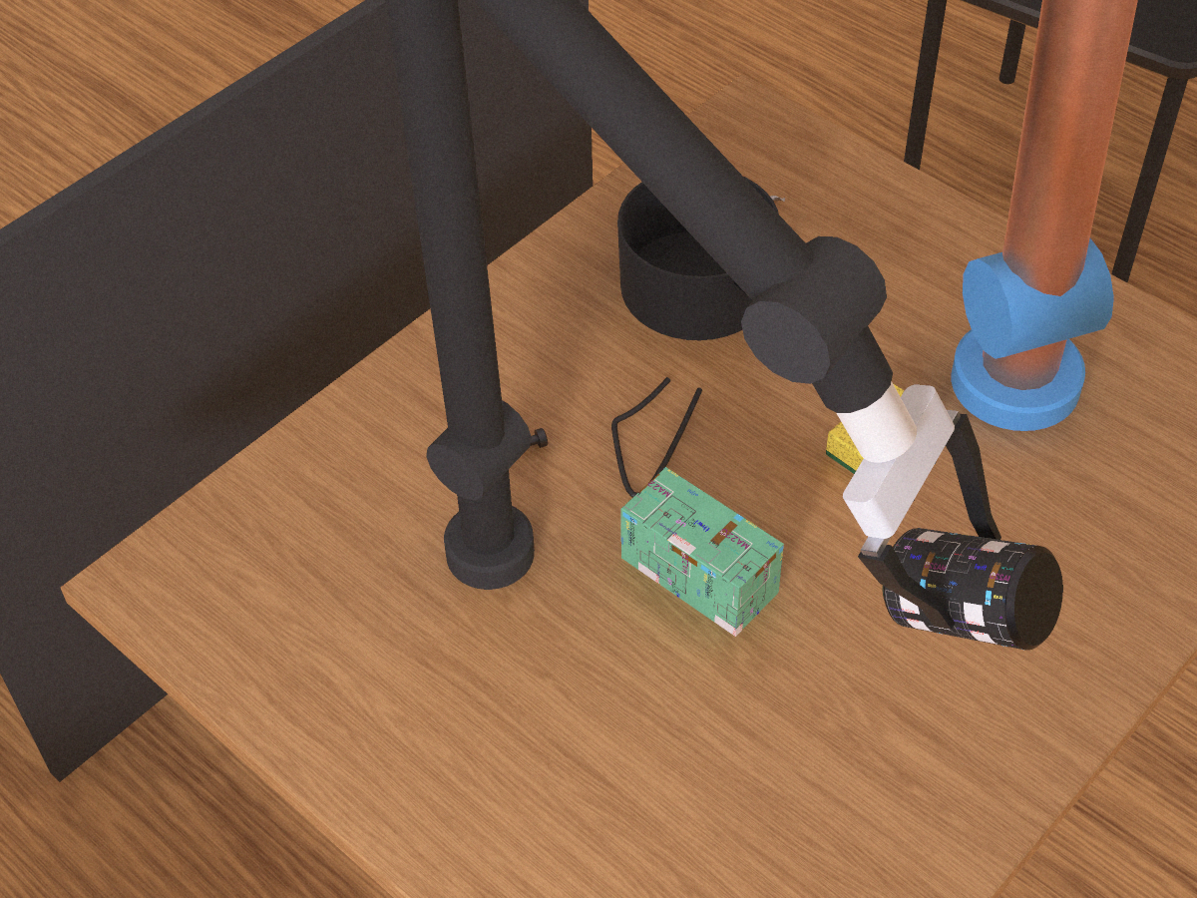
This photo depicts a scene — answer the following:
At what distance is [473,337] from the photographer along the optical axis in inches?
57.40

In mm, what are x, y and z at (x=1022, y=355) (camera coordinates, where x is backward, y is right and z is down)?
(-1765, 417, -92)

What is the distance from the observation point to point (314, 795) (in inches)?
61.48

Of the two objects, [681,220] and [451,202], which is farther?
[451,202]

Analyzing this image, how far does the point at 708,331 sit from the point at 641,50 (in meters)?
1.53

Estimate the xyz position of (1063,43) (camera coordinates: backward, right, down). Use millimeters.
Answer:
(-1509, 391, -341)

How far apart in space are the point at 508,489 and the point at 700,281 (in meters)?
0.34

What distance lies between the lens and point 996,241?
78.20 inches

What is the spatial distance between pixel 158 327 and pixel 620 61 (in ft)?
3.41

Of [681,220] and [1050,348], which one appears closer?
[681,220]

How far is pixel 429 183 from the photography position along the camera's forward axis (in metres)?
1.33

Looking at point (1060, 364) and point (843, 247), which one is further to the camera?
point (1060, 364)

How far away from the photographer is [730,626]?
165.3 centimetres

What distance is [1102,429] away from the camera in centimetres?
181.2

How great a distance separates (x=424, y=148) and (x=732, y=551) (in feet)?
1.67

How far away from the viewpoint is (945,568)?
4.181 feet

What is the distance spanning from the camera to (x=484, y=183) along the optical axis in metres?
2.36

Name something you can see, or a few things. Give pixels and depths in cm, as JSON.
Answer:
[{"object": "can", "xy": [981, 587], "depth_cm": 125.1}]
